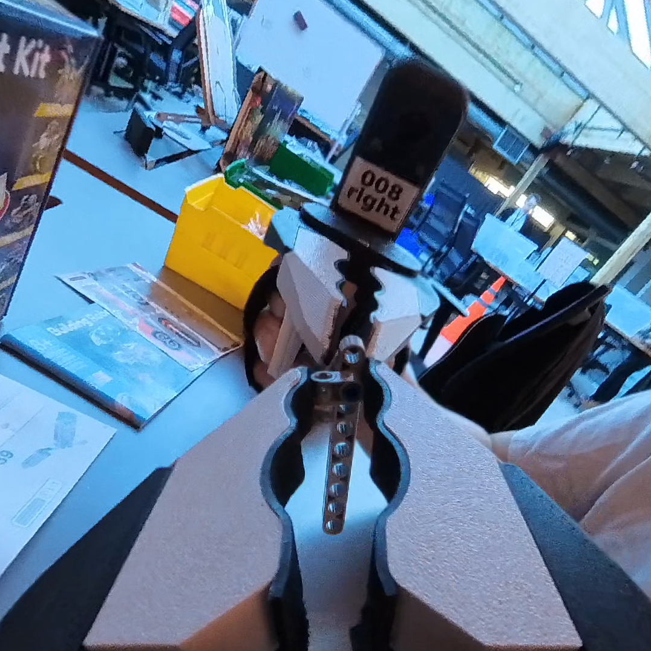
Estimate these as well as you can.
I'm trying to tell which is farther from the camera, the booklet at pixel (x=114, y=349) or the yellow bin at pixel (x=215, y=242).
The yellow bin sits farther back.

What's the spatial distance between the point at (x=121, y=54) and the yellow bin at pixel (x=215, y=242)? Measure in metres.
It comes to 4.915 m.

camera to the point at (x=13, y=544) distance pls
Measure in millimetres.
I'd estimate 251 mm.

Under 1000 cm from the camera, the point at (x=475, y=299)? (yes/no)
yes

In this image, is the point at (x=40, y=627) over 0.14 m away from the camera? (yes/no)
no

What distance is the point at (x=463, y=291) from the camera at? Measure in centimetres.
Roughly 496.8 cm from the viewpoint.

